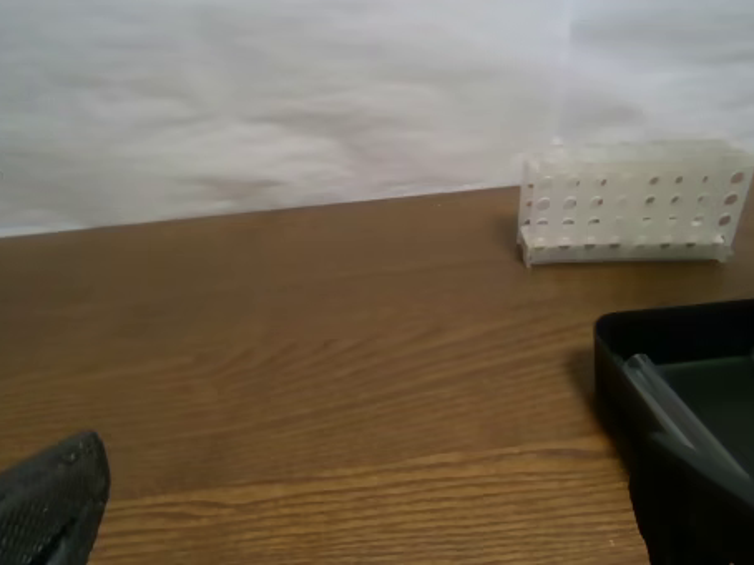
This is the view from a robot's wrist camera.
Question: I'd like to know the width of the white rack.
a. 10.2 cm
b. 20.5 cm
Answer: a

